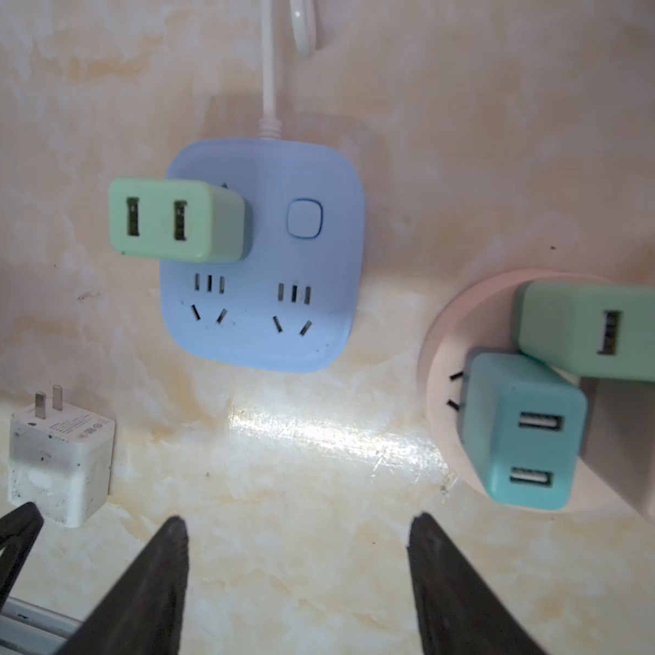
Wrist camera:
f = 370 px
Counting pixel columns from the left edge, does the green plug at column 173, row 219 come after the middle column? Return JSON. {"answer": "no"}
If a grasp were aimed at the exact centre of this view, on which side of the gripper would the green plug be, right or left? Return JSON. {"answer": "left"}
